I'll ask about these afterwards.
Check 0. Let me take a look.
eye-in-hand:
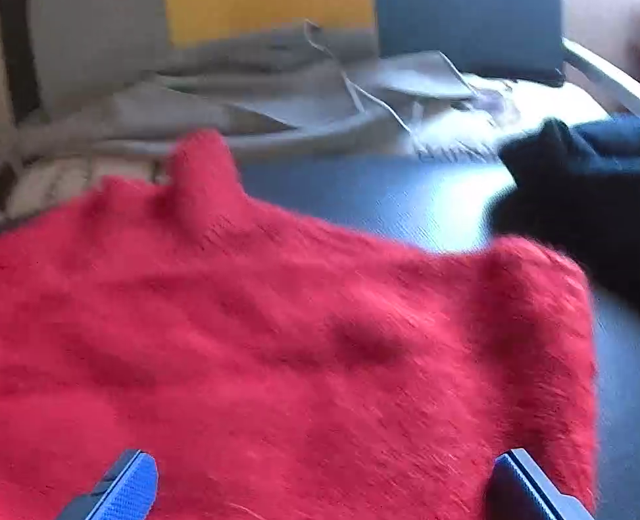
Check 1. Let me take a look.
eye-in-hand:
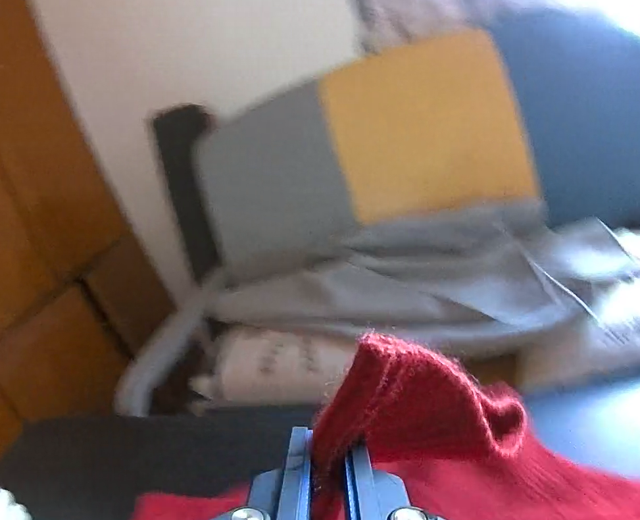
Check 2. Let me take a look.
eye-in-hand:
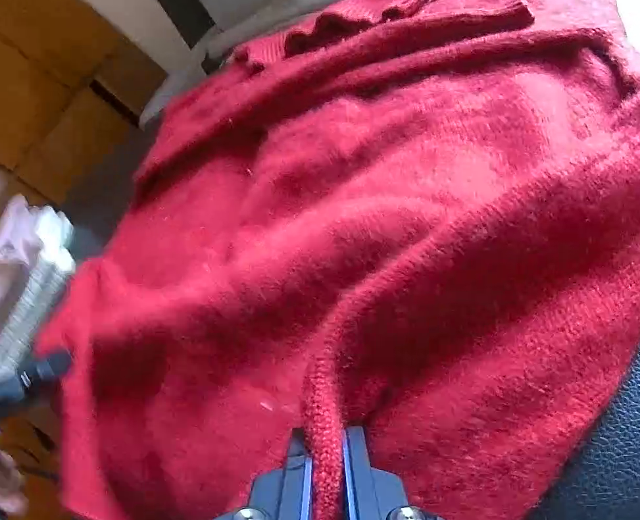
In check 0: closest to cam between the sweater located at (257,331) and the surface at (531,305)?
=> The surface at (531,305) is closer to the camera.
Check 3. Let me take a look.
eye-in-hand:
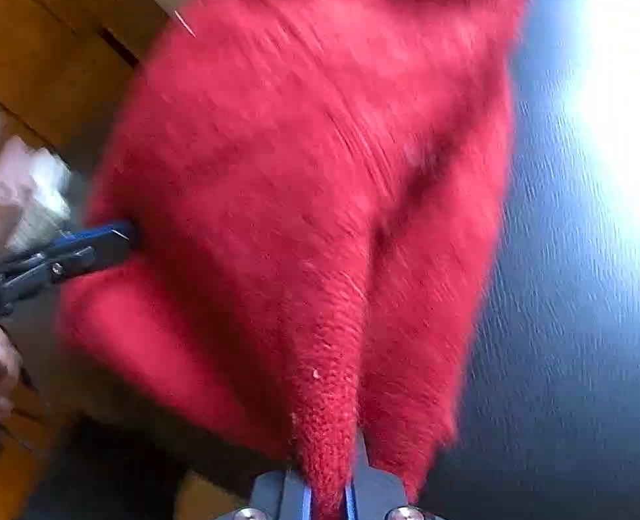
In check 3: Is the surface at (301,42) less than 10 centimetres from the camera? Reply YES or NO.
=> NO
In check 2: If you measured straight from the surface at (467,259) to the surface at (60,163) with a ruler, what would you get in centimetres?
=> Straight line: 136 centimetres.
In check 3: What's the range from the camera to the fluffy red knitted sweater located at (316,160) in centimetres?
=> 14 centimetres from the camera.
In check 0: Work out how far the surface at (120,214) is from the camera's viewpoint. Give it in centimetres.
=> 22 centimetres or so.
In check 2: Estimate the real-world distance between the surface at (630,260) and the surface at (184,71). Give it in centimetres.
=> The distance is about 103 centimetres.
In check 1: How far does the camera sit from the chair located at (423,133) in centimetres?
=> Looks like 75 centimetres.
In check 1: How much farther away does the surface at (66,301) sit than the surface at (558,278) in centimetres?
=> Looks like 53 centimetres.
